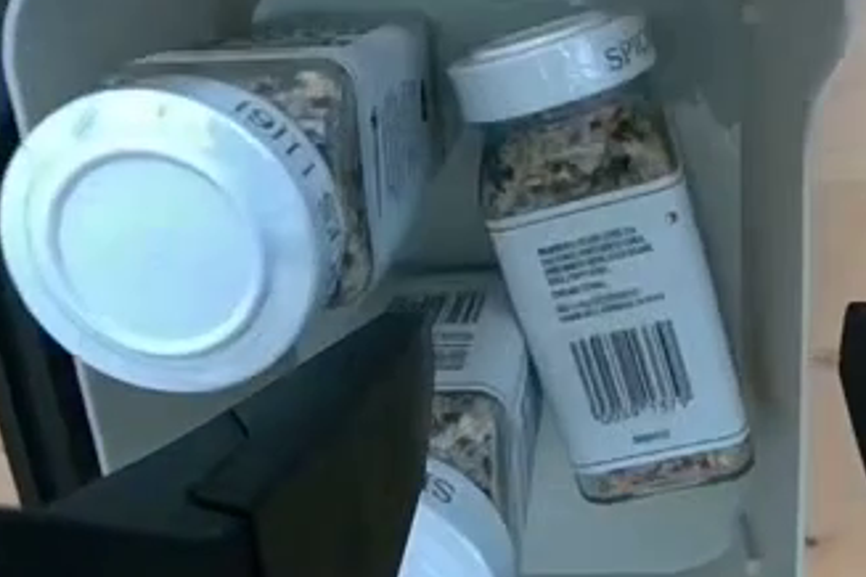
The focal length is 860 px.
Someone sharing the camera's viewpoint is told to glance toward the white-lidded spice jar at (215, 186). With 12 o'clock straight ahead, should they glance nearer 9 o'clock or 3 o'clock?
9 o'clock.

If the wrist camera were aimed at the white-lidded spice jar, which way should it pan to aim at the lid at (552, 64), left or right?
Right.

Suppose the wrist-camera picture is spun 180 degrees. Of the white-lidded spice jar or the lid, which ends up closer to the image's top?
The white-lidded spice jar.

